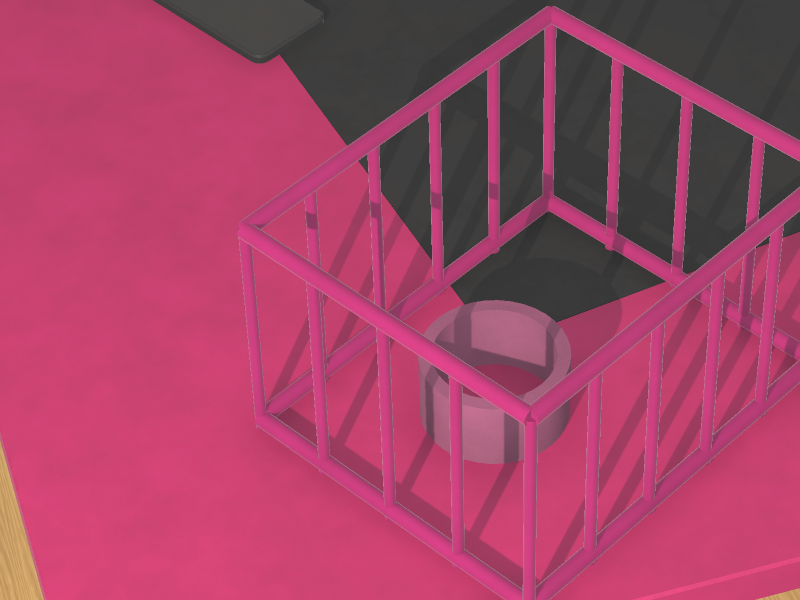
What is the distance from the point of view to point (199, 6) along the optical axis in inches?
77.67

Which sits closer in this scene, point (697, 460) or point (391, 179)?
point (697, 460)

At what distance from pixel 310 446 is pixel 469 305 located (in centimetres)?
13.3

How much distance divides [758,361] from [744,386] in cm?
5.3

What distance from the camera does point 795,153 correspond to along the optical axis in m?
1.604

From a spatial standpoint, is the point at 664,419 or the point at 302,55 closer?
the point at 664,419

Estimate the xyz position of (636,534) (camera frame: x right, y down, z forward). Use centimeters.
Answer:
(14.0, 13.8, 161.7)

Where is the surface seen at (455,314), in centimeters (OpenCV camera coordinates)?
(3.4, 0.9, 168.3)

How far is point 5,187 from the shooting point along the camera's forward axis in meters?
1.852

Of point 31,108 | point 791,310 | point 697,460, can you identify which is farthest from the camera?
point 31,108

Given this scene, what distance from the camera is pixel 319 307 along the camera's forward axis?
1.559 m

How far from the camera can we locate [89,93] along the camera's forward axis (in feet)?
6.300

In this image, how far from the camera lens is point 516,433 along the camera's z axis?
164.2cm

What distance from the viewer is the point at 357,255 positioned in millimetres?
1795

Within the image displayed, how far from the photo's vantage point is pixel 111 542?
162.3 cm

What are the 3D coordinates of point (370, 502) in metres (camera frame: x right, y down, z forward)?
(-0.018, 0.120, 1.628)

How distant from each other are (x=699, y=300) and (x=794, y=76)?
9.56 inches

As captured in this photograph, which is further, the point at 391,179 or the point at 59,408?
the point at 391,179

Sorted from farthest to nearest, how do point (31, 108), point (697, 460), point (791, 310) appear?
point (31, 108), point (791, 310), point (697, 460)

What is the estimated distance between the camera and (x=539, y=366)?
170.1 centimetres

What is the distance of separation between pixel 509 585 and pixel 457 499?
0.200ft

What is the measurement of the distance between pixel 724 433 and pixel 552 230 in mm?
219

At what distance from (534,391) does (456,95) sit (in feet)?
1.111
